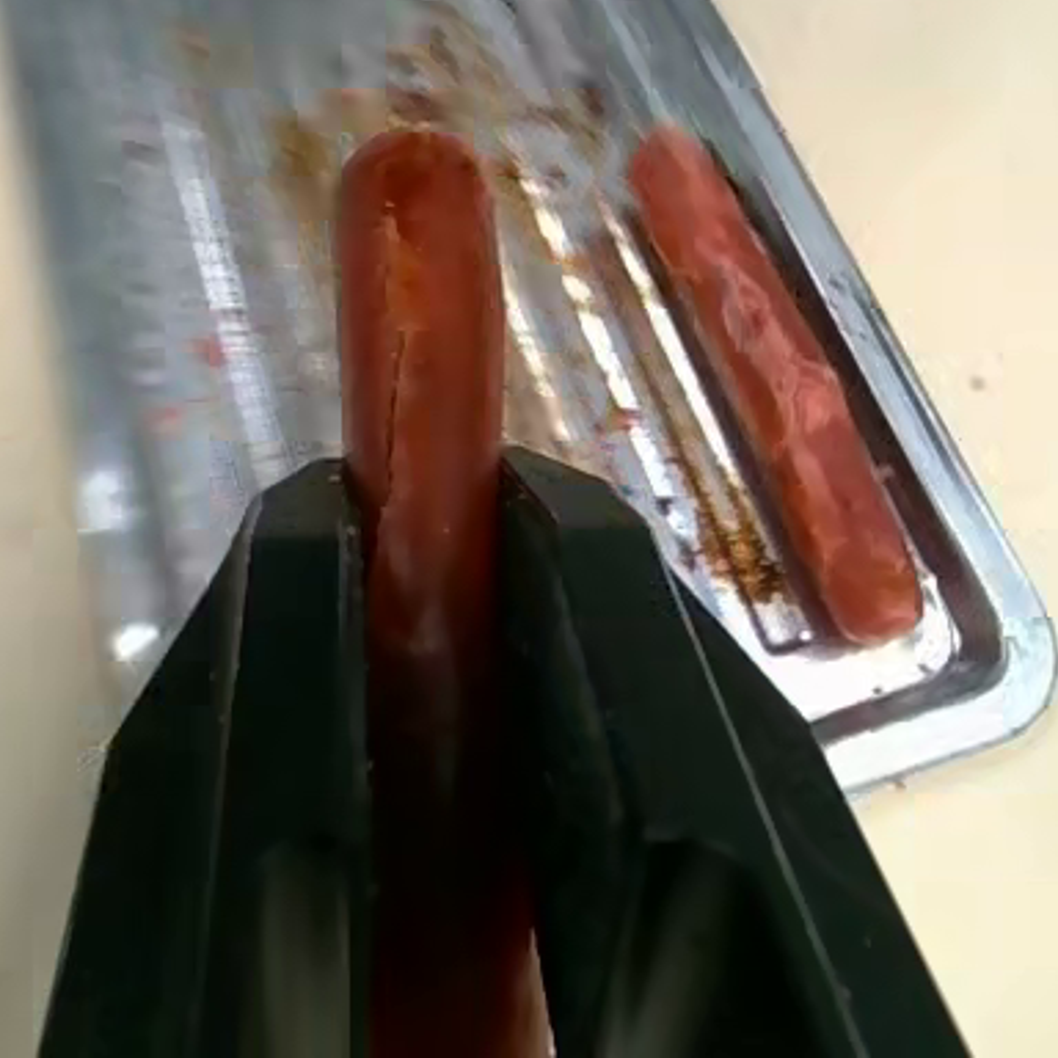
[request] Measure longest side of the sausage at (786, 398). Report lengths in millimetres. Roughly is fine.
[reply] roughly 93mm
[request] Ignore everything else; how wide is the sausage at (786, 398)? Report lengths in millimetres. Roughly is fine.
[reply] roughly 16mm
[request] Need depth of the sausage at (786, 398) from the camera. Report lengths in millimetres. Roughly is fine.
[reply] roughly 172mm
